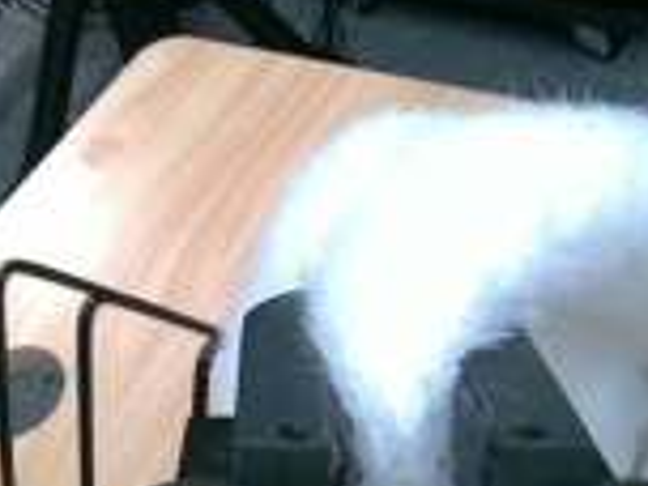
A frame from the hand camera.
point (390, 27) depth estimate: 1559 mm
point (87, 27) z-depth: 1686 mm
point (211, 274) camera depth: 439 mm
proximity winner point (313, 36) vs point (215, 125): point (215, 125)
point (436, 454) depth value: 88 mm
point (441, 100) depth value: 496 mm
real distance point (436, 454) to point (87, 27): 1707 mm
